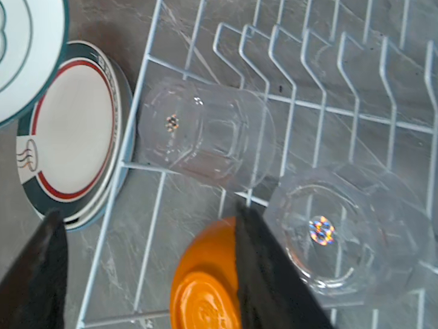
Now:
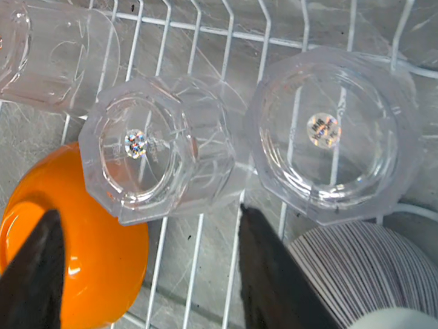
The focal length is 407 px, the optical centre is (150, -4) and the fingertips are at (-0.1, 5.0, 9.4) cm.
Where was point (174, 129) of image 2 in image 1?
[362, 220]
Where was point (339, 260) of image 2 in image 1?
out of view
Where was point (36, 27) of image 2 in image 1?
[207, 109]
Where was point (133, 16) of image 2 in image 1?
[285, 98]
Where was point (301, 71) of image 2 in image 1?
out of view
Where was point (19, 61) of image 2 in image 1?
[196, 141]
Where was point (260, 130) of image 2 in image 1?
out of view
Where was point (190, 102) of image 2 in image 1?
[369, 193]
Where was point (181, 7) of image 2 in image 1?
[334, 92]
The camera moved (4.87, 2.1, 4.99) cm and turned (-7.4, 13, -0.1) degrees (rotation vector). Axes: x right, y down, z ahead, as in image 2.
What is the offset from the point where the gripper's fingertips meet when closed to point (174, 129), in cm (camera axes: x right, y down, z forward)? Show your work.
Match in image 1: (362, 220)
Lens distortion: small
With the camera's turn undone = (362, 220) rotated by (7.4, -13, 0.1) degrees = (247, 141)
Shift in x = 247 - 174 = 73 px
Pixels from centre = 247 - 150 = 97 px
Depth = (focal length * move right - pixels from centre * move ahead) / shift = (407 * 4.87 - 97 * 4.99) / 73 = (1982.09 - 484.03) / 73 = 1498.06 / 73 = 20.5 cm
Right of the camera ≈ 1.2 cm
Down from the camera ≈ 6.3 cm
From the fingertips = (right, down, depth) - fingertips = (1.2, 6.3, 20.5) - (-0.1, 5.0, 9.4) = (1.3, 1.3, 11.1) cm
Would the fingertips close on that exact spot? no
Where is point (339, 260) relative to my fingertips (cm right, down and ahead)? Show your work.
Match in image 1: out of view, so can't triangulate
Estimated depth ≈ 19.9 cm
Right of the camera ≈ 9.3 cm
Down from the camera ≈ 12.1 cm
From the fingertips = (right, down, depth) - fingertips = (9.3, 12.1, 19.9) - (-0.1, 5.0, 9.4) = (9.4, 7.1, 10.5) cm
Would the fingertips close on that exact spot? no
